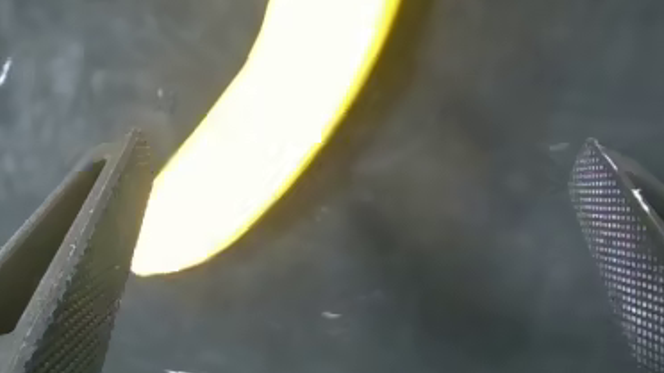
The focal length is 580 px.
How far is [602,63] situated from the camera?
17.6 cm

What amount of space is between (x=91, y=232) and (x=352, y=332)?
0.493ft

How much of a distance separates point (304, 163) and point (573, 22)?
0.300 ft

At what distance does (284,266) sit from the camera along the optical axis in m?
0.22

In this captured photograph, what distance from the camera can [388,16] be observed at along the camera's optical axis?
169mm

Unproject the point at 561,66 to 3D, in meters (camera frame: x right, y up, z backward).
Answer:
(0.070, 0.037, -0.179)

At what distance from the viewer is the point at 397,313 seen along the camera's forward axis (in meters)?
0.22

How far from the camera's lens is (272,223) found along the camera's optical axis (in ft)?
0.72

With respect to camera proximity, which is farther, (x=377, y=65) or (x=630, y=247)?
(x=377, y=65)

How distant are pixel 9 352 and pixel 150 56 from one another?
5.70 inches

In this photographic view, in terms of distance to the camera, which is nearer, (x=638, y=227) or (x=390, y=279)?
(x=638, y=227)

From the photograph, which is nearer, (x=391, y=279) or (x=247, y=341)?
(x=391, y=279)

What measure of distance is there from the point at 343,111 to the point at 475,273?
7.9 cm

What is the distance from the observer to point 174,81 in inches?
7.99

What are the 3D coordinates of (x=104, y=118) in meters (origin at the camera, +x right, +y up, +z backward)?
(-0.085, 0.025, -0.214)

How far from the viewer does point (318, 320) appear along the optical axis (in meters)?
0.23

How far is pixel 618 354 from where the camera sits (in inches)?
8.32
